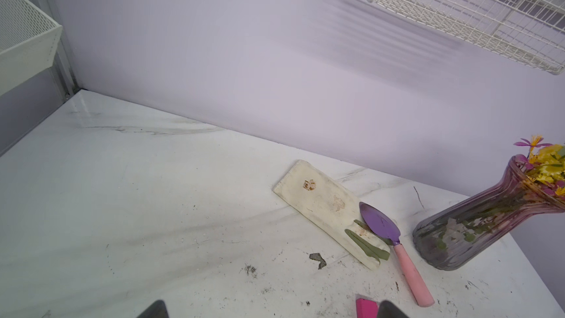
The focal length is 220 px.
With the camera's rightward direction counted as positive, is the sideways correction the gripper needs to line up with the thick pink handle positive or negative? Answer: Positive
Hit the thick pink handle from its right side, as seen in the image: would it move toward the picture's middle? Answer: Yes
